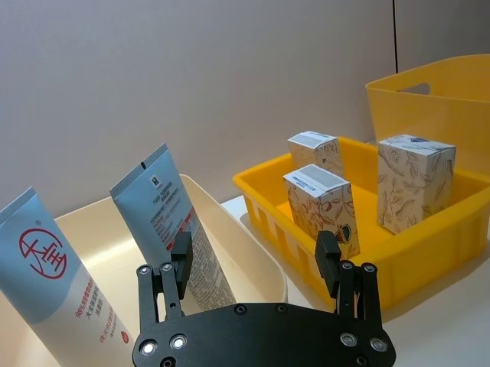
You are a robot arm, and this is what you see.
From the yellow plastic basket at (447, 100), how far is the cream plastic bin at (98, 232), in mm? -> The estimated distance from the cream plastic bin at (98, 232) to the yellow plastic basket at (447, 100) is 484 millimeters.
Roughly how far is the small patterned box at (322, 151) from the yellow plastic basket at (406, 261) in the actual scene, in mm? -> The distance of the small patterned box at (322, 151) from the yellow plastic basket at (406, 261) is about 160 millimeters.
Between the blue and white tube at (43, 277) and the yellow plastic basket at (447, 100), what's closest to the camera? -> Comparing how far the blue and white tube at (43, 277) and the yellow plastic basket at (447, 100) are from the camera, the nearer is the blue and white tube.
